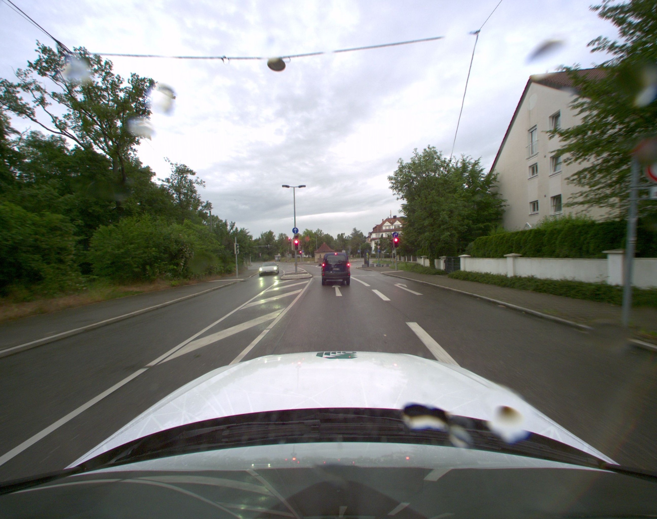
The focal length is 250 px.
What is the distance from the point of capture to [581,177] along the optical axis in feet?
28.8

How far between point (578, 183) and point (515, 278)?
402cm

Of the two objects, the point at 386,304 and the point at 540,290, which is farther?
the point at 540,290

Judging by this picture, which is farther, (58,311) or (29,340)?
(58,311)

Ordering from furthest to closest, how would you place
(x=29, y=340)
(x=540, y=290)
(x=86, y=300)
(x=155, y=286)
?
(x=155, y=286)
(x=86, y=300)
(x=540, y=290)
(x=29, y=340)

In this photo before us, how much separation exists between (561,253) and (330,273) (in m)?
9.76

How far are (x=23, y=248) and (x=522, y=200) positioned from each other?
95.7 ft

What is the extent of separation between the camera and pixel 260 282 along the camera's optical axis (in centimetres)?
1757

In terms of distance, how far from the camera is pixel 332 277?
13.4 meters

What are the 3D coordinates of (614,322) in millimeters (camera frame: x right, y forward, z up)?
(5564, 4870, -1267)

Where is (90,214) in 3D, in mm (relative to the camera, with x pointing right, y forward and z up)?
(-27098, 27434, 4777)

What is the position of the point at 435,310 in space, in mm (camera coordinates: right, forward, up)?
(2913, 7017, -1464)

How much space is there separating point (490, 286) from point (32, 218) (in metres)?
19.4

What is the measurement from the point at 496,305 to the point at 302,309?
5981 millimetres

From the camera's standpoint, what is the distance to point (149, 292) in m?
14.6

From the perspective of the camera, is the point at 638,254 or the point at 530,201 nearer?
the point at 638,254

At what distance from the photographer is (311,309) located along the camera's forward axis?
24.2ft

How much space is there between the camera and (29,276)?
34.2ft

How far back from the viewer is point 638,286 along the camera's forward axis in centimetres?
685

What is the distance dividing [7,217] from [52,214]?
11.7 feet

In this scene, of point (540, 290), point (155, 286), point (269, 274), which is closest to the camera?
point (540, 290)

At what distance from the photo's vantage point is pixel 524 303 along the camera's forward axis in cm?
703

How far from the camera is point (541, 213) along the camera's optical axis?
17405 mm
